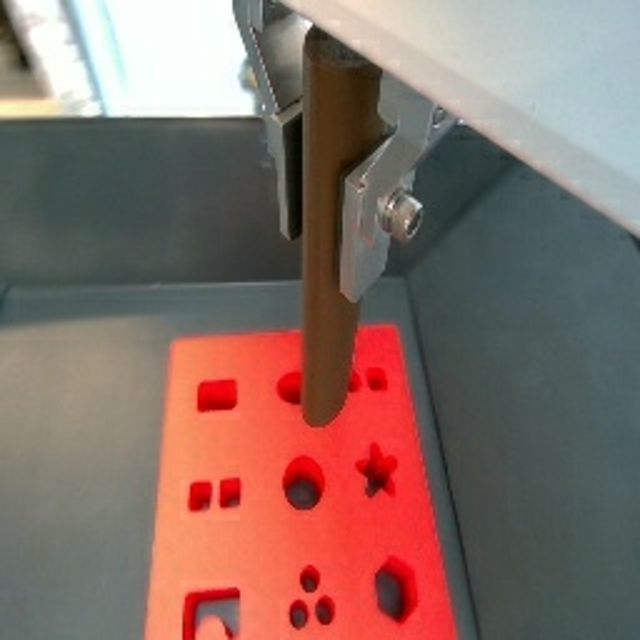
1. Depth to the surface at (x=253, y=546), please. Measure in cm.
31.0 cm.
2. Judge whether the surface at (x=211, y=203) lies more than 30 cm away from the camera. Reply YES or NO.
YES.
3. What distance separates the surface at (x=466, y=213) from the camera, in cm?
45.7 cm.
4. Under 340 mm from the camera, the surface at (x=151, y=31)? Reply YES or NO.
NO.
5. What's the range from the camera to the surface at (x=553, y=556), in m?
0.308 m.
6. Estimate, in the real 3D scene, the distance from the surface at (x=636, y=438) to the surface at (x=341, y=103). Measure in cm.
31.6 cm.
